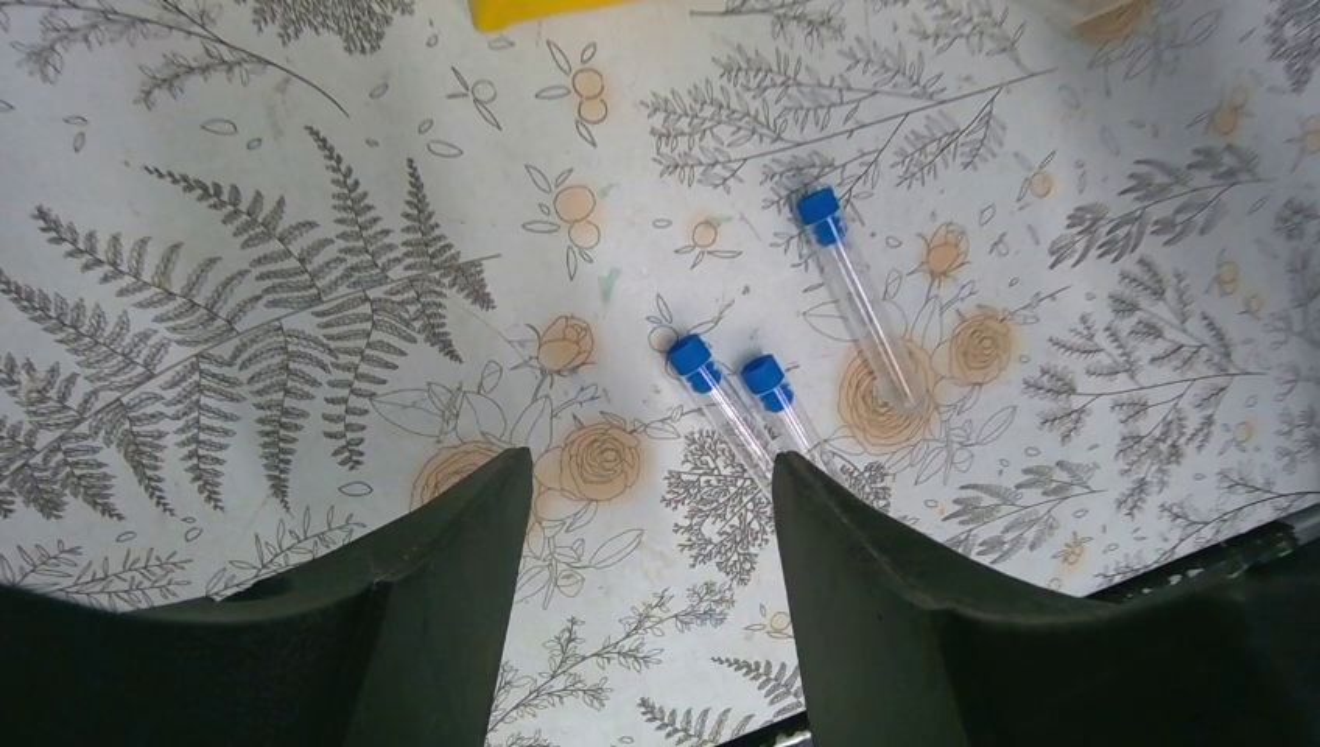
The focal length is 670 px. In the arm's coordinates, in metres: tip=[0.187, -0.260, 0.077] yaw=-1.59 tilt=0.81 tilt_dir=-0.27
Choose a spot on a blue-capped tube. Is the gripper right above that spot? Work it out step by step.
Blue-capped tube: at (860, 299)
Where the gripper would land: (600, 417)
Error right in the picture ~ 0.092 m
Error up in the picture ~ 0.039 m
Picture right, in the arm's axes = (cos(yaw), sin(yaw)) = (cos(-1.59), sin(-1.59)) = (-0.019, -1.000)
Picture up, in the arm's axes = (-sin(yaw), cos(yaw)) = (1.000, -0.019)
Move = error right * picture right + error up * picture up = 0.092 * (-0.019, -1.000) + 0.039 * (1.000, -0.019) = (0.037, -0.093) m
Target = tip + move = (0.187, -0.260) + (0.037, -0.093) = (0.224, -0.353) m
Distance to move = sqrt(0.037**2 + (-0.093)**2) = 0.100 m
Lined up (within 0.02 m)? 0.100 >= 0.02, so no
